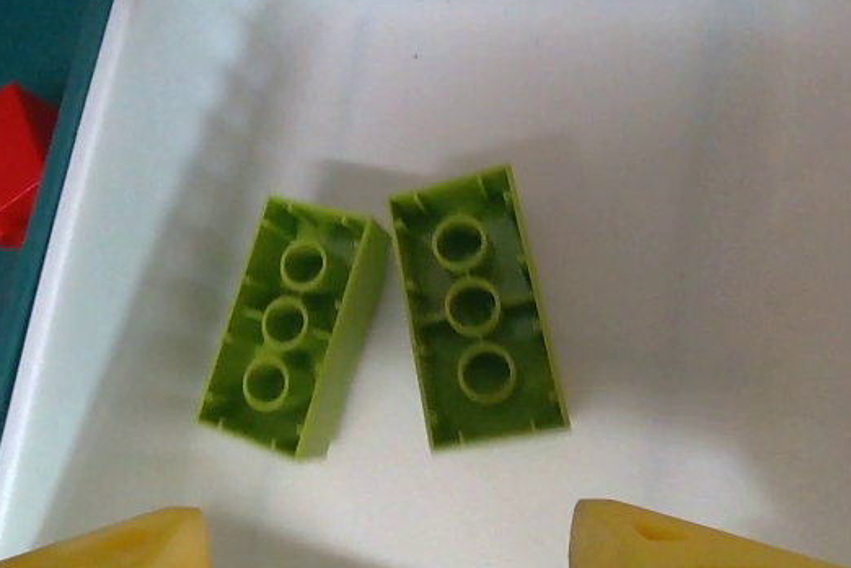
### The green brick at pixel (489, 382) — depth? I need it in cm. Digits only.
15.0

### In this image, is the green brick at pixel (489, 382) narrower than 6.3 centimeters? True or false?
true

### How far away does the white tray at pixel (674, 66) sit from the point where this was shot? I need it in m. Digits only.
0.167

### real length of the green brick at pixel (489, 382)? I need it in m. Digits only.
0.061

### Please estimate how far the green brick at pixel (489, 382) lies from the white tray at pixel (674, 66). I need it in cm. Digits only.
9.7

